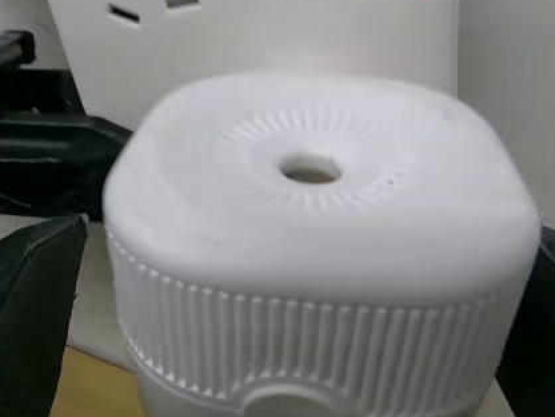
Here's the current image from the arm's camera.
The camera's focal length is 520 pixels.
Prompt: Need the closer of the mosquito repellent heater at (324, 288) and point (447, 104) to the camera.
Response: mosquito repellent heater at (324, 288)

Prompt: For the log: distance between the mosquito repellent heater at (324, 288) and point (447, 104)? Measure in cm. Just the number.
Response: 4.5

Prompt: Judge whether point (10, 271) lies more than 10 centimeters away from the camera. Yes or no?
Response: no

Prompt: Let me know the depth of point (287, 350). Measure in cm. Just the number.
Response: 6.4

Prompt: How far is point (539, 376) from where the picture was taken? Measure in cm. Just the number.
Response: 7.8

